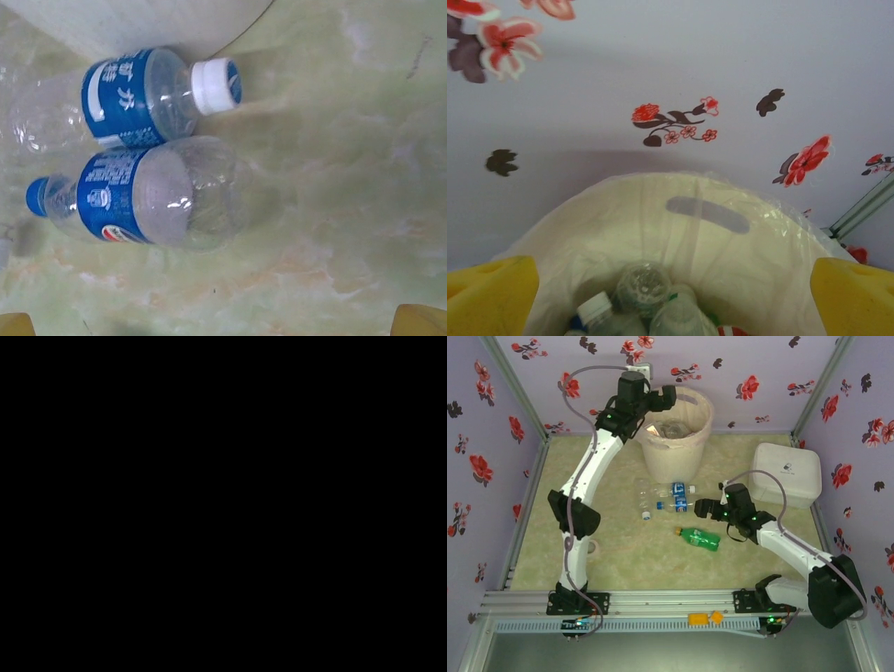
* **nearer of the blue-capped bottle at x=152, y=195 and the spot at pixel x=134, y=117:** The blue-capped bottle at x=152, y=195.
* **nearer of the spot at pixel x=41, y=105 and the white-capped bottle at x=138, y=94:** The white-capped bottle at x=138, y=94.
* **nearer of the spot at pixel x=232, y=311 and the spot at pixel x=257, y=50:** The spot at pixel x=232, y=311.
* **nearer of the spot at pixel x=160, y=212 and the spot at pixel x=232, y=75:** The spot at pixel x=160, y=212.
* **the bin at x=120, y=2 distance to camera:** 20 centimeters.
* **the spot at pixel x=365, y=92 depth (from camera):** 21 centimeters.
